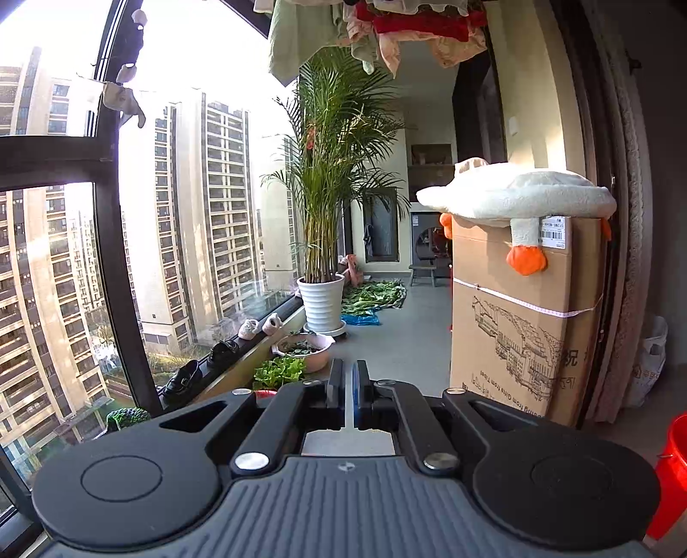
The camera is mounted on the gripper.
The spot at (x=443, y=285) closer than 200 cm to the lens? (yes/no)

no

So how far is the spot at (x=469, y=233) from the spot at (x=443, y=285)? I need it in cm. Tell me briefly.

The distance is about 267.2 cm.

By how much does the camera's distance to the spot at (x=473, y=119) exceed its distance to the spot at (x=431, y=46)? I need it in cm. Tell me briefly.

By about 217.8 cm.

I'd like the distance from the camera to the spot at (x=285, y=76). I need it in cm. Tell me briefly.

Roughly 110.6 cm.

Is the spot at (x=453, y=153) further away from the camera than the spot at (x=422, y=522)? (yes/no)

yes

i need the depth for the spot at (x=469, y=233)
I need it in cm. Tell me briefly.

85.8 cm.

